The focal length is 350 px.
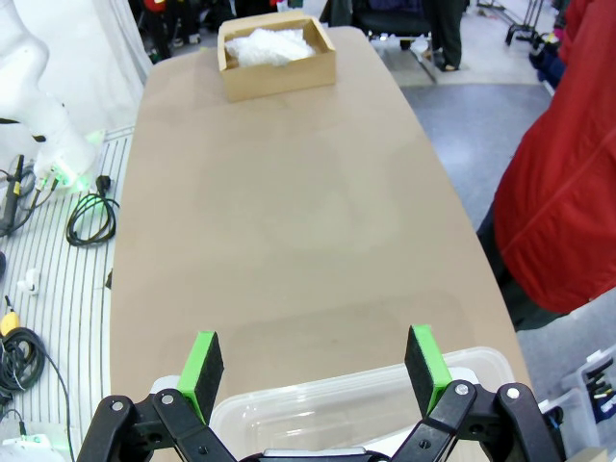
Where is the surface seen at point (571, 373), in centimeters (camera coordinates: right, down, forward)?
(107.9, 56.3, 107.5)

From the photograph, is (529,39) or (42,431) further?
(529,39)

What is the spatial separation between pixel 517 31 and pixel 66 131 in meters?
3.488

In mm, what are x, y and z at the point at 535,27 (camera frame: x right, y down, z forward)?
(2298, -2127, 2558)

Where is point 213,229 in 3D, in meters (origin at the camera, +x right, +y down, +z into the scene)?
(-0.155, -0.012, 0.555)

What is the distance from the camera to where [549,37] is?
2.255 metres

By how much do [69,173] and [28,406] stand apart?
1.965 ft

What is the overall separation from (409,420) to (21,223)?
0.993 m

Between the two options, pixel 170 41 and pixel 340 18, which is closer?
pixel 340 18

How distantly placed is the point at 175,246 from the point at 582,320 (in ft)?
5.640

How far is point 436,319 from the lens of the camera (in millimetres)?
459

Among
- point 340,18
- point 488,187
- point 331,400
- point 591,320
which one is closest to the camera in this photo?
point 331,400

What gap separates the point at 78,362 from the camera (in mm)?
573

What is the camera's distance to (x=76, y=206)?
731 mm

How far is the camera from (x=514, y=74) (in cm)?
225.8

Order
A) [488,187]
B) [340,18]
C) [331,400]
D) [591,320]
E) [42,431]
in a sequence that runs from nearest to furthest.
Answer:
[331,400] < [42,431] < [591,320] < [488,187] < [340,18]

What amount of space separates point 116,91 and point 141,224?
1.609 m

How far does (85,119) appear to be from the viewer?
1.765 m

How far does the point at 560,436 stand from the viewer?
3.159ft

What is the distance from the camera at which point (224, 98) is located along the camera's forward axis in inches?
28.64

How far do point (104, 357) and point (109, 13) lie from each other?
1793 millimetres

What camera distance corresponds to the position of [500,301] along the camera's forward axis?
462mm

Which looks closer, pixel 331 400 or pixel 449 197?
pixel 331 400
